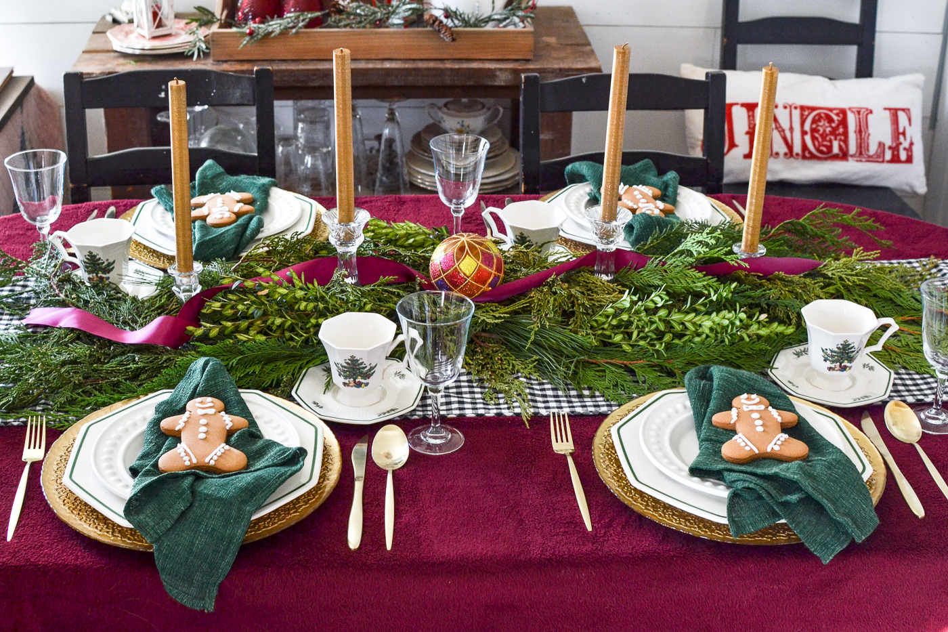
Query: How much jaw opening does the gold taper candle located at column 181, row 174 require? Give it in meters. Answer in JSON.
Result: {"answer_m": 0.02}
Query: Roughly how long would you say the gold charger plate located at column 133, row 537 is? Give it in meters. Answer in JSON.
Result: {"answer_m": 0.31}
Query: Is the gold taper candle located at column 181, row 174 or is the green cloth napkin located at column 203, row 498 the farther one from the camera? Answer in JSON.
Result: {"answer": "gold taper candle"}
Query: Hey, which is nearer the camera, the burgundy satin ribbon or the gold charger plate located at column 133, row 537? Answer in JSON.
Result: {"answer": "gold charger plate"}
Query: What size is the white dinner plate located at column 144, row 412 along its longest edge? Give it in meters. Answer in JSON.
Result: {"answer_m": 0.28}
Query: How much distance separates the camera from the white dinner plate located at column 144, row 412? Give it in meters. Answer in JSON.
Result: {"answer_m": 1.56}
